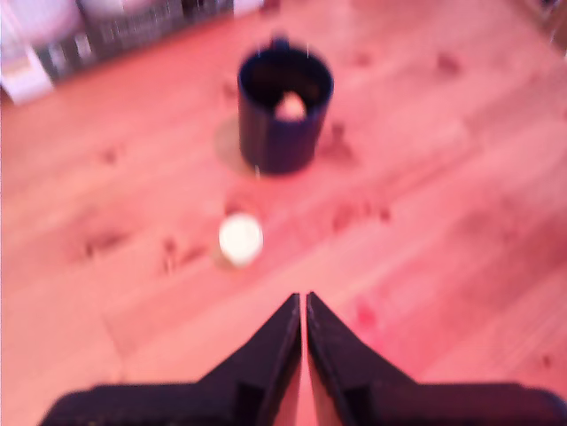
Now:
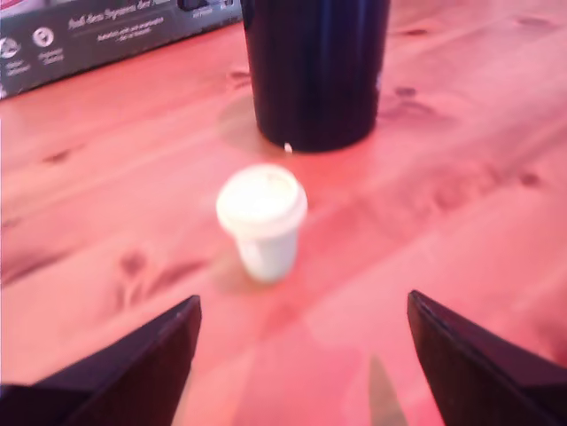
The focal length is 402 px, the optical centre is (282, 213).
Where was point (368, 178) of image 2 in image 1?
[301, 202]
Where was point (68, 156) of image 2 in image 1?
[116, 157]
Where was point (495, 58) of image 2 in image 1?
[406, 103]
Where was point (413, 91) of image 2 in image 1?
[343, 130]
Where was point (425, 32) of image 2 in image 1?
[369, 62]
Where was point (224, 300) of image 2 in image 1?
[217, 272]
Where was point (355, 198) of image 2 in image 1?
[291, 216]
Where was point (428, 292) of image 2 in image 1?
[314, 278]
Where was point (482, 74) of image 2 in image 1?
[392, 119]
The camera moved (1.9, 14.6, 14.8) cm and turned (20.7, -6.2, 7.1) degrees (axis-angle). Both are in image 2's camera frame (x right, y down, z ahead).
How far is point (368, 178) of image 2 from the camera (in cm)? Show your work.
Same point in image 1: (301, 202)
Lens distortion: small
With the camera's turn undone = (301, 202) rotated by (-20.7, 6.2, -7.1) degrees = (356, 348)
Parallax in y = 348 - 178 = 170 px
Pixels from centre = 348 - 213 = 135 px
Depth = (focal length * move down - pixels from centre * move ahead) / parallax = (402 * 14.6 - 135 * 14.8) / 170 = (5869.2 - 1998) / 170 = 3871.2 / 170 = 22.8 cm
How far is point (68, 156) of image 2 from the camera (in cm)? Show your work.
Same point in image 1: (116, 157)
Lens distortion: small
With the camera's turn undone = (116, 157) rotated by (-20.7, 6.2, -7.1) degrees = (165, 322)
Parallax in y = 322 - 156 = 166 px
Pixels from centre = 322 - 213 = 109 px
Depth = (focal length * move down - pixels from centre * move ahead) / parallax = (402 * 14.6 - 109 * 14.8) / 166 = (5869.2 - 1613.2) / 166 = 4256 / 166 = 25.6 cm
